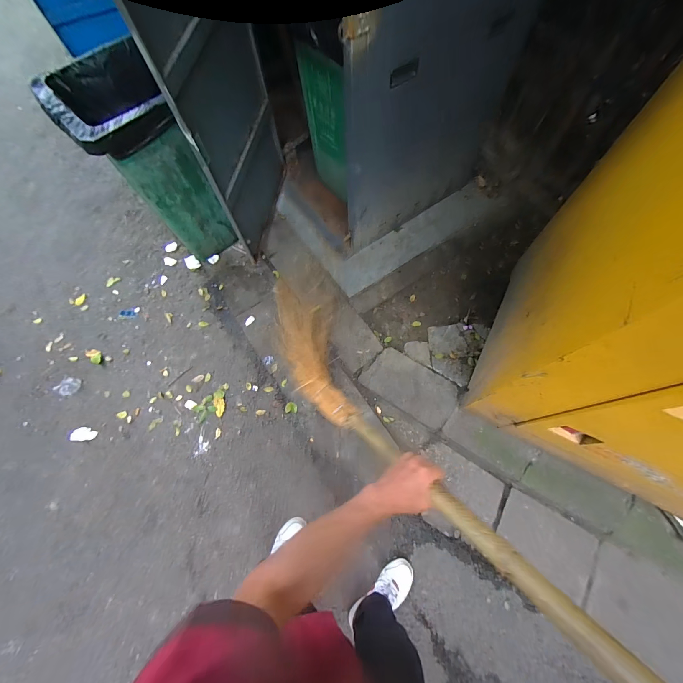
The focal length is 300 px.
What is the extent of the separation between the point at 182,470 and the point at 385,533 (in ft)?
2.703

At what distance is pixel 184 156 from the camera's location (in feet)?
3.818

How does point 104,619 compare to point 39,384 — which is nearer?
point 104,619

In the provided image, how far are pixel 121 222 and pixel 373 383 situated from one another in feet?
5.656

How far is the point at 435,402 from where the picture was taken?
1240 millimetres

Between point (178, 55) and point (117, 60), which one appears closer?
point (178, 55)

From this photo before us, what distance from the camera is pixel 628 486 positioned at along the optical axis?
106.3cm

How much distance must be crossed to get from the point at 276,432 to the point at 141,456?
1.808ft

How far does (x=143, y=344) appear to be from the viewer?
1.417m

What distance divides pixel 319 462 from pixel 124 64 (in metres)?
1.771

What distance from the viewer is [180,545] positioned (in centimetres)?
110.8

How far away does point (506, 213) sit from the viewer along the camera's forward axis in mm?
1554

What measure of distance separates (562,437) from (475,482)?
410mm

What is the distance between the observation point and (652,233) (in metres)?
0.552

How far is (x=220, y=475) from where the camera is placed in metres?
1.199

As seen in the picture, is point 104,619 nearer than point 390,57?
No

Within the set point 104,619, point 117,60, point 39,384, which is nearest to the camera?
point 104,619

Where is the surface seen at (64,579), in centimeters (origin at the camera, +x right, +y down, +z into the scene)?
(-96.7, 82.9, 105.3)

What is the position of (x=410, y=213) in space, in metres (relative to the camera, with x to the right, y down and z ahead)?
(0.340, -0.634, 1.494)

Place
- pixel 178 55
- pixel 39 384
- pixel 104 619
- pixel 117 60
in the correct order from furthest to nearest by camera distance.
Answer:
1. pixel 39 384
2. pixel 117 60
3. pixel 104 619
4. pixel 178 55

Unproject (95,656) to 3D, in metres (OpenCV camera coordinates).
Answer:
(-0.775, 0.989, 0.950)

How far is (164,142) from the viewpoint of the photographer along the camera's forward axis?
108.6 cm

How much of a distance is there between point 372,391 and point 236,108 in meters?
1.223
